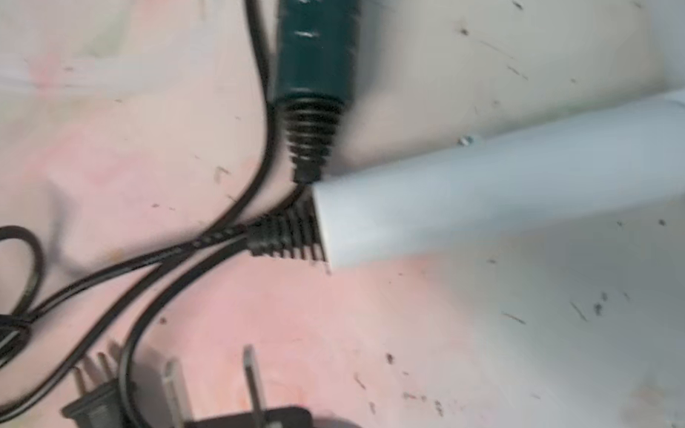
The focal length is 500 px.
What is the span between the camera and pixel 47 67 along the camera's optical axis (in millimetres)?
208

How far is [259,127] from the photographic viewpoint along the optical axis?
0.705ft

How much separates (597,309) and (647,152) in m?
0.062

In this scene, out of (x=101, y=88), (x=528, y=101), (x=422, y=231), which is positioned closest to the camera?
(x=422, y=231)

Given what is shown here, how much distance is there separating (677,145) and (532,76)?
6.1 cm

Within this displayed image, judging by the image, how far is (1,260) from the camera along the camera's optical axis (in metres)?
0.192

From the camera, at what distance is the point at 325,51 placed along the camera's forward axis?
0.189m

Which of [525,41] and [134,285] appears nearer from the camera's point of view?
[134,285]

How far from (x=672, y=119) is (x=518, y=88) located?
5.6 centimetres

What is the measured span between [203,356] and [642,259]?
0.178 meters

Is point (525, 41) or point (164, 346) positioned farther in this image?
point (525, 41)

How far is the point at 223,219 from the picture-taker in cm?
20.1

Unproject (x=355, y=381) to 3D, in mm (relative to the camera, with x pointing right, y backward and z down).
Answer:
(4, -202, 64)

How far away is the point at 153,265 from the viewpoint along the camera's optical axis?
7.86 inches

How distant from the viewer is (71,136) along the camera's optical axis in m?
0.204

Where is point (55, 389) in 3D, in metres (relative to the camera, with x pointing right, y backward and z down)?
(-0.121, -0.187, 0.069)

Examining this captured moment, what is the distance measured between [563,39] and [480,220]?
0.301 feet

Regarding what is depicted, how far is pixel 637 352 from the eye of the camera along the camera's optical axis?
0.218m

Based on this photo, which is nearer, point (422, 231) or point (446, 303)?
point (422, 231)

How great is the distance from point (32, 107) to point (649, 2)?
25.2cm

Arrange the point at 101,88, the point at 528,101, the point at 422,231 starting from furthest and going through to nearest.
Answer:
the point at 528,101 > the point at 101,88 > the point at 422,231

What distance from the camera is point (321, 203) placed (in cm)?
18.1

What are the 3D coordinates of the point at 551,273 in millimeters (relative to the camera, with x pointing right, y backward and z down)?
(80, -219, 24)
